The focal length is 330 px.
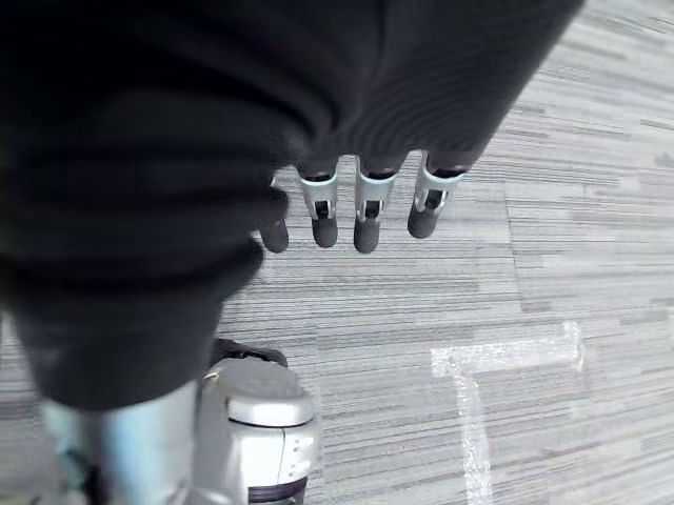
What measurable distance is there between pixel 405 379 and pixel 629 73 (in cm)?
106.3

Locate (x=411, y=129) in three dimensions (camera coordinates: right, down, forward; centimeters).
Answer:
(2.2, -3.3, 8.0)

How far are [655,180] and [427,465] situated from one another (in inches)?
36.87

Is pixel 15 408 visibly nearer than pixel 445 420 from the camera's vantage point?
Yes

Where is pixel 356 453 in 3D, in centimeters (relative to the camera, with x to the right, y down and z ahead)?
(5.9, 31.1, 55.9)

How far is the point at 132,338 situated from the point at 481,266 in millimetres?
698

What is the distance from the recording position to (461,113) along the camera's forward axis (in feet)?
0.25

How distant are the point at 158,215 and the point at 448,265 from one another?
2.205 ft

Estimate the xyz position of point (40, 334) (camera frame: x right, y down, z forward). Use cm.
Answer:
(-9.0, 2.1, 10.6)

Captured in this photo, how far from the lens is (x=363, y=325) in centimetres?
60.4

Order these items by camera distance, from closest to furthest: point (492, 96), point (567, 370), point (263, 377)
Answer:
point (492, 96) < point (263, 377) < point (567, 370)

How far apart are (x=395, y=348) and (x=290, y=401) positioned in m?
0.36

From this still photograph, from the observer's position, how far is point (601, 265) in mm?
763

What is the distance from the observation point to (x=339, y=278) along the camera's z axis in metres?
0.61

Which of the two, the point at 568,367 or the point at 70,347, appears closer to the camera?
the point at 70,347

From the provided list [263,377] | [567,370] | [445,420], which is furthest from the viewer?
[567,370]

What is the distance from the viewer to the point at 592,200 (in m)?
0.79

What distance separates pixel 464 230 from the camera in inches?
27.29

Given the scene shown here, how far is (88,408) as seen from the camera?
127 millimetres

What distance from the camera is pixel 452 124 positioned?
7.9cm

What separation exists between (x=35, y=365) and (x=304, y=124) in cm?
12.7

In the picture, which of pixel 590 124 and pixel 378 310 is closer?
pixel 378 310

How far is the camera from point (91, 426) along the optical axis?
0.13 metres
